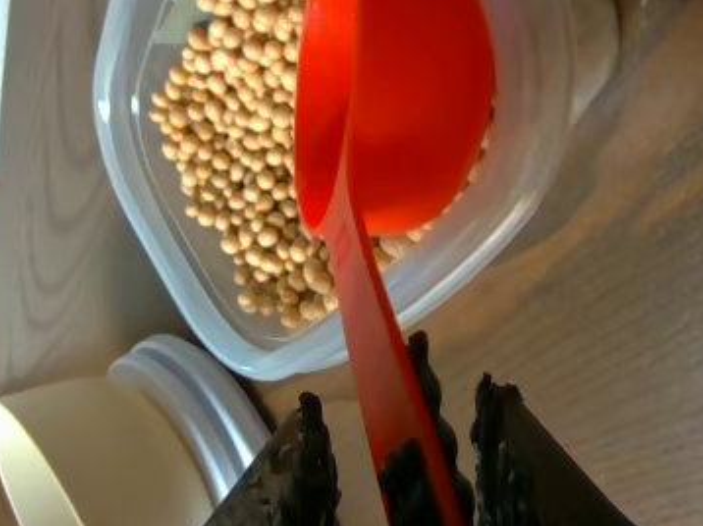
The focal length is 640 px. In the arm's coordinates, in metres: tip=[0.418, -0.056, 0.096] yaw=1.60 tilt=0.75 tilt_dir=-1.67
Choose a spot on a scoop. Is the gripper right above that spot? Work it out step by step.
Scoop: at (395, 71)
Going straight down, the gripper lands at: (662, 255)
Offset right in the image ≈ -0.021 m
Offset up in the image ≈ 0.053 m
Image right, in the arm's axes = (cos(yaw), sin(yaw)) = (cos(1.60), sin(1.60)) = (-0.029, 1.000)
Image up, in the arm's axes = (-sin(yaw), cos(yaw)) = (-1.000, -0.029)
Move = offset right × image right + offset up × image up = -0.021 × (-0.029, 1.000) + 0.053 × (-1.000, -0.029) = (-0.052, -0.023) m
Goal = tip + move = (0.418, -0.056) + (-0.052, -0.023) = (0.366, -0.079) m
Length of the move = √((-0.052)² + (-0.023)²) = 0.057 m
Lined up (within 0.02 m)? 0.057 ≥ 0.02, so no
